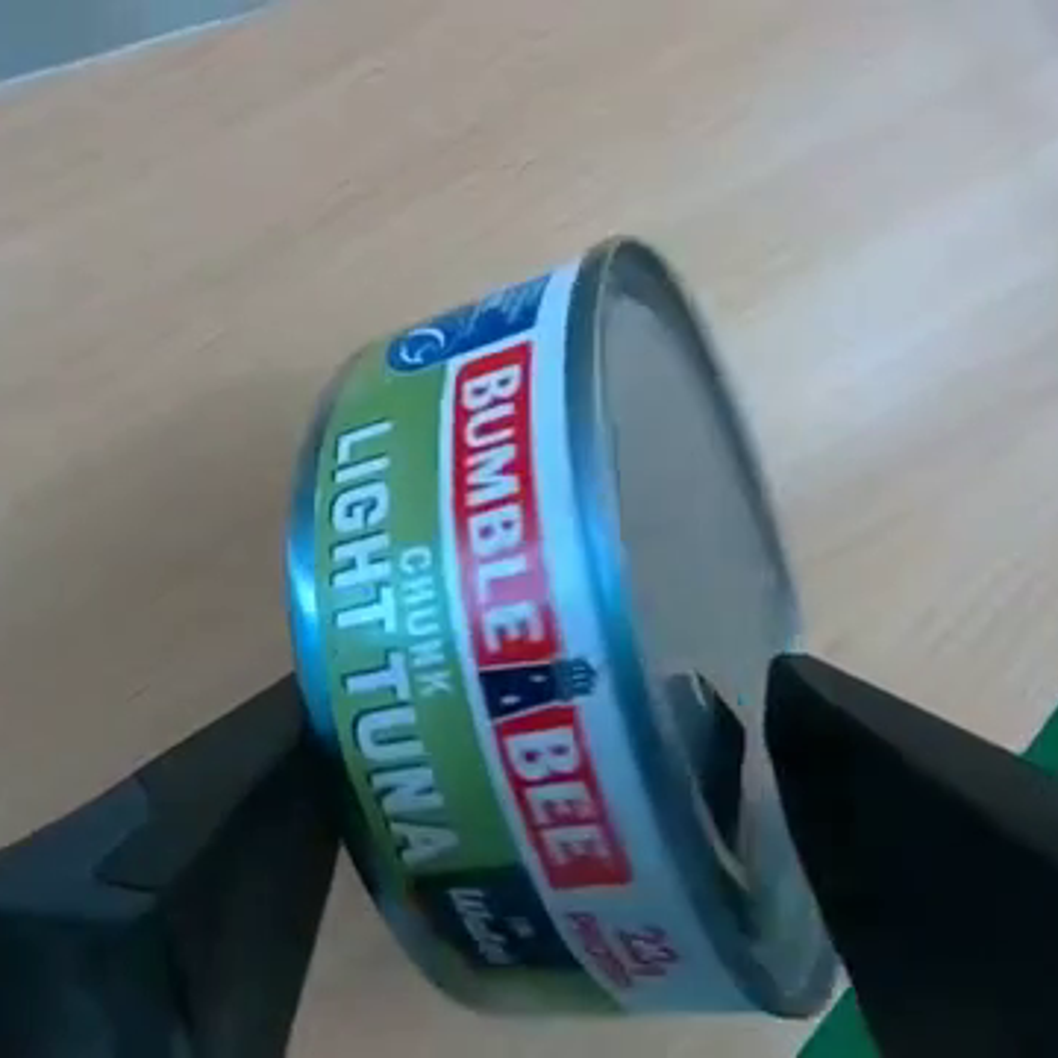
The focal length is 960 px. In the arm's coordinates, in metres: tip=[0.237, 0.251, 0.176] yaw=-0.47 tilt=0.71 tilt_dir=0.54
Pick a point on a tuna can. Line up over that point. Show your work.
Tuna can: at (553, 603)
Spot straight below the gripper: (573, 703)
Offset right in the picture ~ -0.017 m
Offset up in the picture ~ 0.006 m
Picture right, in the arm's axes = (cos(yaw), sin(yaw)) = (cos(-0.47), sin(-0.47)) = (0.892, -0.453)
Picture up, in the arm's axes = (-sin(yaw), cos(yaw)) = (0.453, 0.892)
Move = offset right * picture right + offset up * picture up = -0.017 * (0.892, -0.453) + 0.006 * (0.453, 0.892) = (-0.012, 0.013) m
Goal = tip + move = (0.237, 0.251) + (-0.012, 0.013) = (0.225, 0.264) m
Length of the move = sqrt((-0.012)**2 + 0.013**2) = 0.018 m
Lined up before moving (within 0.02 m)? 0.018 < 0.02, so yes
